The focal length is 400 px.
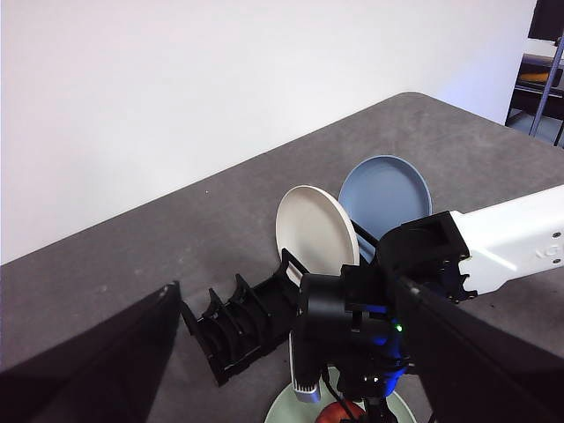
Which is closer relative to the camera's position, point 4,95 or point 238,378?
point 238,378

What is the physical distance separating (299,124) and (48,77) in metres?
0.593

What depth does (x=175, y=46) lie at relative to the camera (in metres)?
0.790

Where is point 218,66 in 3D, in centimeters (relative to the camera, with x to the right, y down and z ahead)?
(-15.2, -31.4, 86.4)

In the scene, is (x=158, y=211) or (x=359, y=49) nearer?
(x=158, y=211)

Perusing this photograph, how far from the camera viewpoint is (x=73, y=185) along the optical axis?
2.716 feet

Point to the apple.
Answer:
(339, 412)

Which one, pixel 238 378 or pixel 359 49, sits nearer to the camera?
pixel 238 378

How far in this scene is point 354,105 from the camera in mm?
1167

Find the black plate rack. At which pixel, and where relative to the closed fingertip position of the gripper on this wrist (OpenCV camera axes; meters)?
[239, 327], offset (-0.078, 0.156, 0.501)

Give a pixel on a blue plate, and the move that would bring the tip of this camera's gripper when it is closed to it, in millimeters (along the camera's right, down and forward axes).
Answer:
(384, 189), offset (174, -69, 592)

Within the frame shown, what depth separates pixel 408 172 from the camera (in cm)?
68.6

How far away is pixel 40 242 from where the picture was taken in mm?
853

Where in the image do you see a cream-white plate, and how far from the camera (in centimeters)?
(315, 232), 66.9 centimeters

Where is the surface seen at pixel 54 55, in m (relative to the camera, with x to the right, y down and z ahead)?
(-0.401, -0.269, 0.686)

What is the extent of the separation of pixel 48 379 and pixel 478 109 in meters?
1.715

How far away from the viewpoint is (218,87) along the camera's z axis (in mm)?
892

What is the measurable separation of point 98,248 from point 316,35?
694mm

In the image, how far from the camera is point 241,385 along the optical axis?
59.1 cm

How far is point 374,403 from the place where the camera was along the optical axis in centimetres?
38.6

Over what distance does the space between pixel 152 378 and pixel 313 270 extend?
582 mm
